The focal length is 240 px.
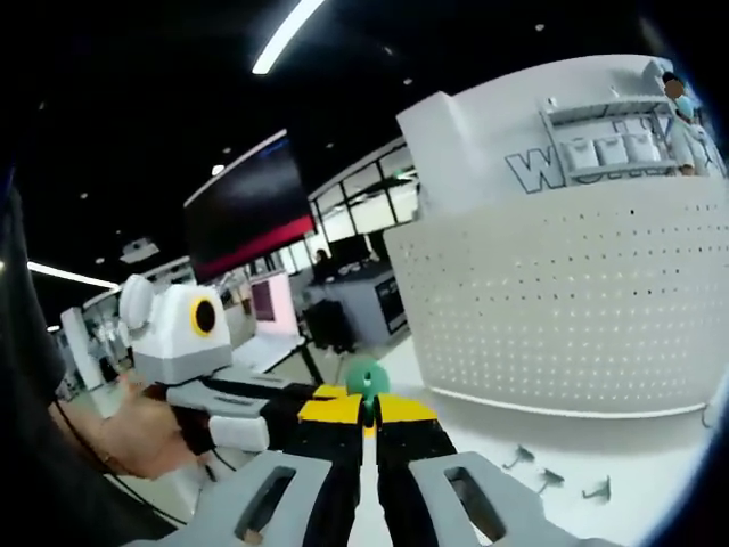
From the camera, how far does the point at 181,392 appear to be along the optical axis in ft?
0.33

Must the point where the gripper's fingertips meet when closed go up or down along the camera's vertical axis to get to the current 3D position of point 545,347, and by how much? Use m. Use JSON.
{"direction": "down", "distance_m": 0.043}

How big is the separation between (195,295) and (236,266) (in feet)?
2.28

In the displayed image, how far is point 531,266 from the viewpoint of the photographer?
0.27 metres

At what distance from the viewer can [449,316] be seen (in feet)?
1.34

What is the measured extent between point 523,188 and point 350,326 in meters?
2.52

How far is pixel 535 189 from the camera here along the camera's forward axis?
77.79 inches

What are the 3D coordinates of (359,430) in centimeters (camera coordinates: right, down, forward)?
(-0.3, 5.3, 7.5)

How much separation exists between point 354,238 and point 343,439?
321.6 cm

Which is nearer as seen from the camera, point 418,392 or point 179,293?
point 179,293

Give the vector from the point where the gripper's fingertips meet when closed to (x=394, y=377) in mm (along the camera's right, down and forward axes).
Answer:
(59, 200, 482)

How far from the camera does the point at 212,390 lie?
0.12 metres

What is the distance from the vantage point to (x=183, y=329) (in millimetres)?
116

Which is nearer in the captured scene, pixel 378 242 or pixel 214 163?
pixel 214 163

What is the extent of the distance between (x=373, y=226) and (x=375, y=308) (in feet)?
7.93

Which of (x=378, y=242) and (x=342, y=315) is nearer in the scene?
(x=342, y=315)

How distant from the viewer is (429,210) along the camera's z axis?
271.5cm

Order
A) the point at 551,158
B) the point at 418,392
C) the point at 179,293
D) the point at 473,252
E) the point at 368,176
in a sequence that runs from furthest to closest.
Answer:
the point at 368,176, the point at 551,158, the point at 418,392, the point at 473,252, the point at 179,293

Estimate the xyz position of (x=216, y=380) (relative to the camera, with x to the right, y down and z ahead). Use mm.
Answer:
(-106, 68, 135)

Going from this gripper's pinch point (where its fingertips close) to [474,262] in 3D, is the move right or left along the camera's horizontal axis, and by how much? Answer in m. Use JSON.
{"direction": "right", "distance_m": 0.149}

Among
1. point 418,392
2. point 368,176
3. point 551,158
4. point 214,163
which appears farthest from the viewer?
point 368,176

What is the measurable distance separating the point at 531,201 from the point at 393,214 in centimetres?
393.5

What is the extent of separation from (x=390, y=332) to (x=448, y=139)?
7.277 feet

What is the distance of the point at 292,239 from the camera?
661 mm

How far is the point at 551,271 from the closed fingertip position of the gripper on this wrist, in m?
0.27

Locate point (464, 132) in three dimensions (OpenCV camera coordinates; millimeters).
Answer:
(1062, -1663, 2157)

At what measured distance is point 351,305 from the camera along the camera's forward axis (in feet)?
8.66
